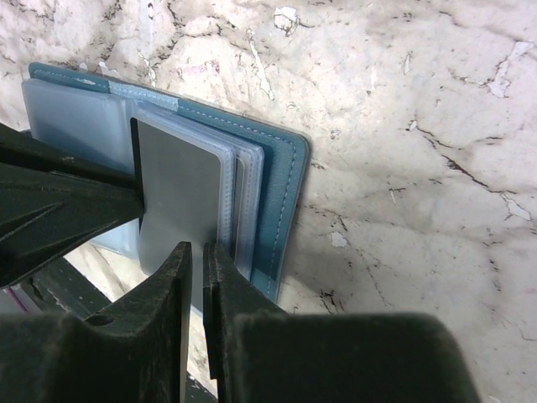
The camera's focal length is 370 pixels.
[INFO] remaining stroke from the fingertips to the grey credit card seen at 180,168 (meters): 0.024
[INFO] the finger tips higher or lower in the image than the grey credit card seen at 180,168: lower
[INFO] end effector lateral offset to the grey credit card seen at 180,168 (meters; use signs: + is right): -0.007
